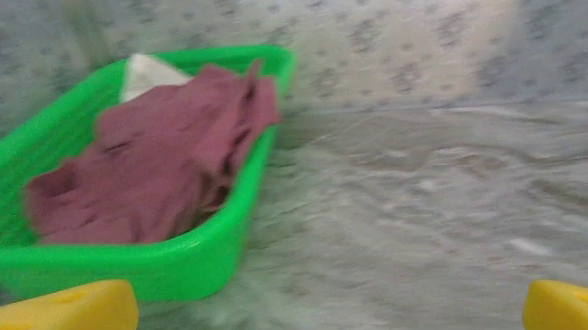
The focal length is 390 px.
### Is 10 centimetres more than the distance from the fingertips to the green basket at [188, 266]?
No

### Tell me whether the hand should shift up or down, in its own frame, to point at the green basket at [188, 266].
Down

